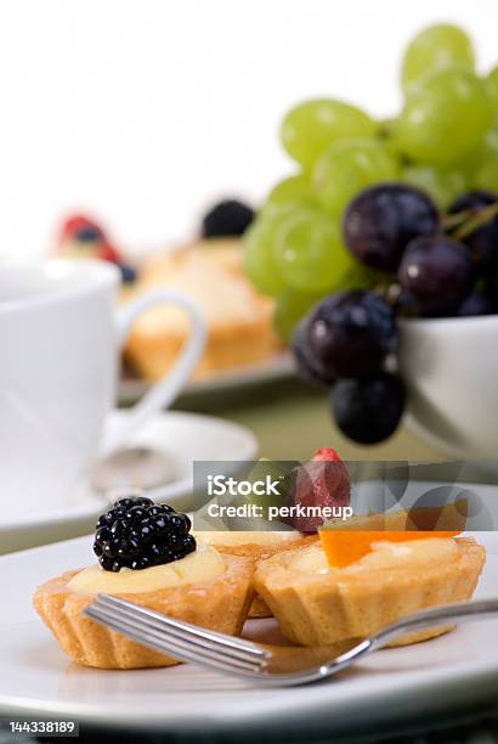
Depth estimate for the green grape at column 445, row 118, please. [centimeters]
Answer:
54.3 centimetres
need distance the purple grape at column 346, row 336 to the fruit tart at column 366, row 580
[centimeters]
Answer:
13.1 centimetres
Find the difference in distance from the camera, the blurred tart in background at column 213, row 302 versus the blackberry at column 141, row 535. [centimeters]
Answer:
33.2 centimetres
Farther one, the purple grape at column 346, row 336 or the fruit tart at column 366, row 580?
Answer:
the purple grape
What's the z-distance of the spot at pixel column 41, row 427 from the camera (centimeters)?
Answer:
53.7 centimetres
In this picture, how far from the camera is the spot at pixel column 480, row 116 (centimeters)?
Answer:
54.6 centimetres
At what distance from the camera does the spot at pixel column 448, row 128 appear (centimeters)?
Answer:
54.5 centimetres
What distance separates the spot at pixel column 403, row 584 from the camera (centimeters)?
Answer:
38.9 centimetres
